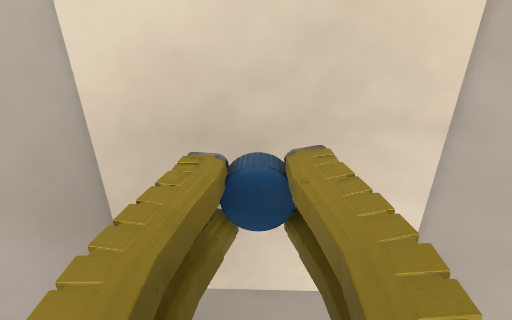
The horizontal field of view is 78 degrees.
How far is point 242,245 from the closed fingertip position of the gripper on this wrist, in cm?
16.7

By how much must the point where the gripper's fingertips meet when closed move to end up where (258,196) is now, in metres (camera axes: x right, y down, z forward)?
(0.000, -0.001, -0.009)

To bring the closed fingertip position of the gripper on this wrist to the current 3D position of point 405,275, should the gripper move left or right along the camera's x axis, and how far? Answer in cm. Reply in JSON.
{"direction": "right", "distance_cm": 3.3}

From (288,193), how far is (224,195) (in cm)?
2.8

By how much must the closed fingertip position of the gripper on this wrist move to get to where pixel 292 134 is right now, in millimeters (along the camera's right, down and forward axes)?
(27, -37, 99)

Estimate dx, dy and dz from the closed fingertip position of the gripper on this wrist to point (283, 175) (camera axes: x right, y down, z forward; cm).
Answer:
(1.0, -1.0, -1.4)

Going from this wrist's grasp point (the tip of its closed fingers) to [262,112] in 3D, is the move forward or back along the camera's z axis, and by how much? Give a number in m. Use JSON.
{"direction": "forward", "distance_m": 0.092}

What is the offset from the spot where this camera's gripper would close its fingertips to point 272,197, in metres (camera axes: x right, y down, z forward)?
(0.006, -0.001, -0.009)

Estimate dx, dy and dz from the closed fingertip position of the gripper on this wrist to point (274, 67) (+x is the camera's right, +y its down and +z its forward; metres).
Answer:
(0.012, -0.082, 0.076)

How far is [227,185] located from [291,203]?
2.9 cm

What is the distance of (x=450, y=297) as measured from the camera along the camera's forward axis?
6.6 cm

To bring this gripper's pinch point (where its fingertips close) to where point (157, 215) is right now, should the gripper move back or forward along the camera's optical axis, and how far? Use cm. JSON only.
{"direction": "back", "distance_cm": 4.5}

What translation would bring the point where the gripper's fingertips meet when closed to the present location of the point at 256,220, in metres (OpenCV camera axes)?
(-0.001, 0.010, -0.004)

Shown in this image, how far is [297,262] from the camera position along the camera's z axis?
0.307 m

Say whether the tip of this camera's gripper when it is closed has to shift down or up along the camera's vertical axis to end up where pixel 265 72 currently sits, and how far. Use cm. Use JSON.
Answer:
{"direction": "up", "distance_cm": 7.9}

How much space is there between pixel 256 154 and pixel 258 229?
3.4 cm

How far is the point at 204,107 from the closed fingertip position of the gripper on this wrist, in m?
0.115

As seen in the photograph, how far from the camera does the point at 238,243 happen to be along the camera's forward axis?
299 mm

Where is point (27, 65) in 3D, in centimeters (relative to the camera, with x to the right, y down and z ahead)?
(-17.4, -7.2, 23.9)

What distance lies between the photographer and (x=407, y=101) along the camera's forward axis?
0.755 feet
